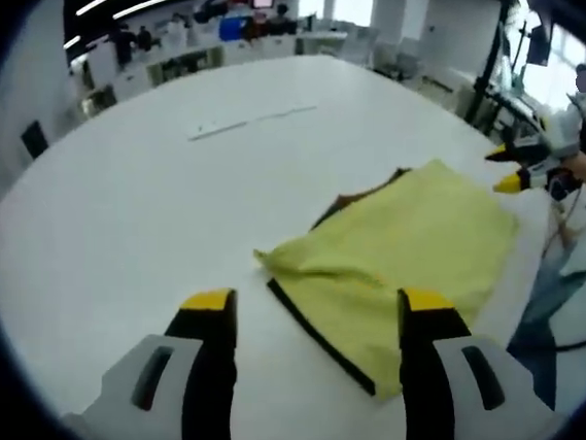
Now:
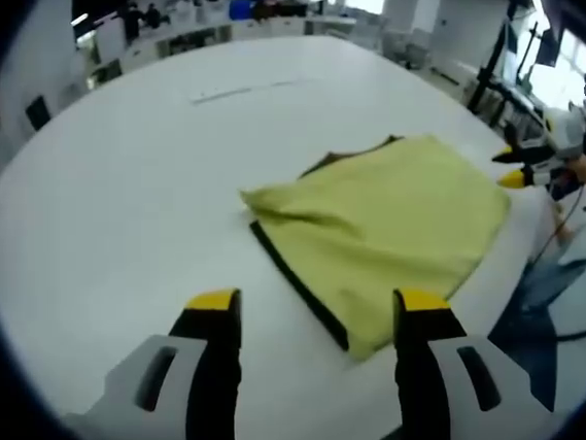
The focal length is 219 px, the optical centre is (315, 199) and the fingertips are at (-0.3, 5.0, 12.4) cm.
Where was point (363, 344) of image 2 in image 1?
[388, 390]
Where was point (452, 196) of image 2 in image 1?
[462, 227]
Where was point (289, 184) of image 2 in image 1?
[304, 239]
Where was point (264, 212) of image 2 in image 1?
[281, 271]
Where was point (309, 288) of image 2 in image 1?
[333, 344]
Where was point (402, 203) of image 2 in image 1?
[415, 243]
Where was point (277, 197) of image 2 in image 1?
[295, 256]
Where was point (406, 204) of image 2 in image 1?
[419, 244]
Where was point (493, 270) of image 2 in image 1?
[503, 299]
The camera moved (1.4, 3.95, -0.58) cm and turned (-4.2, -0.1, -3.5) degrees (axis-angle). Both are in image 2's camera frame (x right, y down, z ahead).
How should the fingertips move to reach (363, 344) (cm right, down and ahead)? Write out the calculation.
In image 1: (388, 390)
Lens distortion: too large to triangulate
Depth by eye ~ 15.0 cm
Right of the camera ~ 4.0 cm
Down from the camera ~ 12.1 cm
Offset = (right, down, depth) - fingertips = (4.0, 12.1, 15.0) - (-0.3, 5.0, 12.4) = (4.3, 7.1, 2.6) cm
Between the fingers? no
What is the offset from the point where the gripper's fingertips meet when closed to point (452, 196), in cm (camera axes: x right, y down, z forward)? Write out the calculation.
In image 1: (462, 227)
Lens distortion: too large to triangulate
Depth by eye ~ 27.5 cm
Right of the camera ~ 20.0 cm
Down from the camera ~ -0.4 cm
Offset = (right, down, depth) - fingertips = (20.0, -0.4, 27.5) - (-0.3, 5.0, 12.4) = (20.3, -5.4, 15.1) cm
Between the fingers? no
